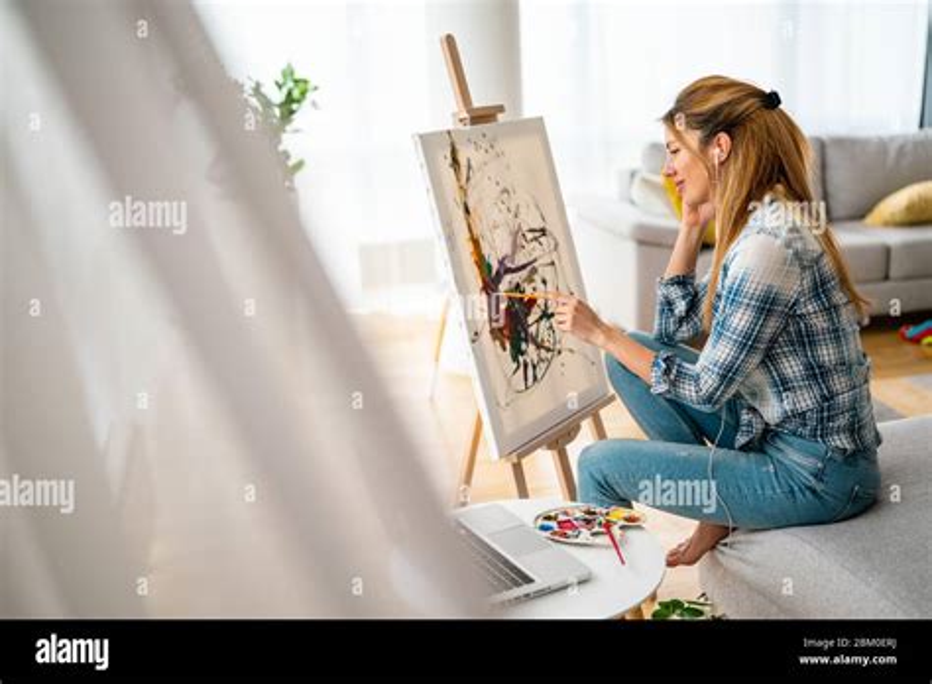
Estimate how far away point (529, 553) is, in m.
1.662
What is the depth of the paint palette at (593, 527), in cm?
178.9
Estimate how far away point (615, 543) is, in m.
1.732
